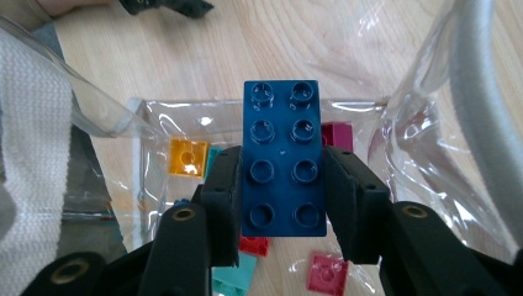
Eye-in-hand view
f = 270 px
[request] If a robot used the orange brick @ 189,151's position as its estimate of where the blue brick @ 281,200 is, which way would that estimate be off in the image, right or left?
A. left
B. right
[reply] A
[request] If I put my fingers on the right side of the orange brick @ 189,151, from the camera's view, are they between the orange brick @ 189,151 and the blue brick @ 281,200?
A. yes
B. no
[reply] A
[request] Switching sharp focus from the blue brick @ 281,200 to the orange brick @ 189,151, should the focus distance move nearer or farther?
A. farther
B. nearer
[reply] A
